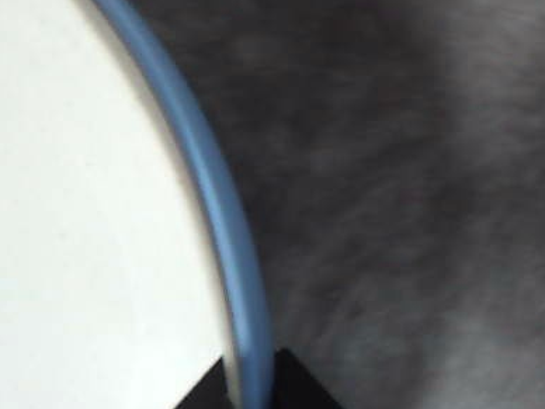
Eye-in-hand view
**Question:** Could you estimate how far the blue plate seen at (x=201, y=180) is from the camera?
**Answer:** around 0.109 m

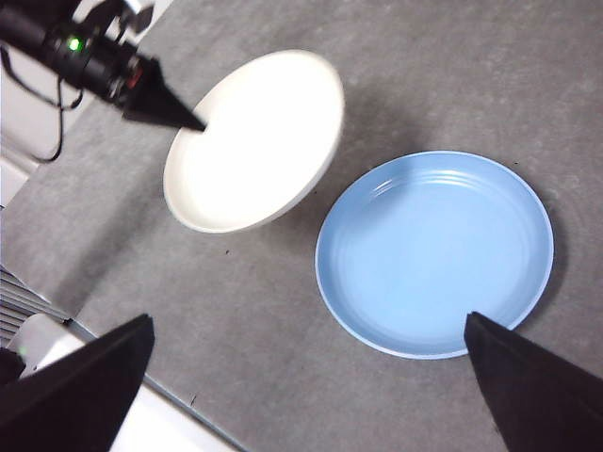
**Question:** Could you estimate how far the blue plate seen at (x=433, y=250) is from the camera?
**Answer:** around 0.384 m

